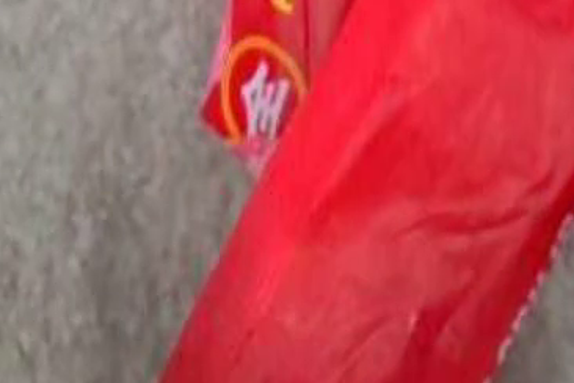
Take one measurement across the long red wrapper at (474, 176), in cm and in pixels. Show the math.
True size ≈ 4.2 cm
Opposite edges: (310, 95), (566, 222)
Size in the image = √((566 − 310)² + (222 − 95)²) = 286 px
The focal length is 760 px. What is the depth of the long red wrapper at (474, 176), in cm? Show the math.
Depth = focal length × true size ÷ size in the image = 760 × 4.2 ÷ 286 = 11.2 cm
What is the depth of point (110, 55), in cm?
16.8
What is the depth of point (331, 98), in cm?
11.9
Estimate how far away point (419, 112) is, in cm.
11.4
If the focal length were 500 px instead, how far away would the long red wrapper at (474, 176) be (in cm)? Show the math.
Depth = focal length × true size ÷ size in the image = 500 × 4.2 ÷ 286 = 7.3 cm
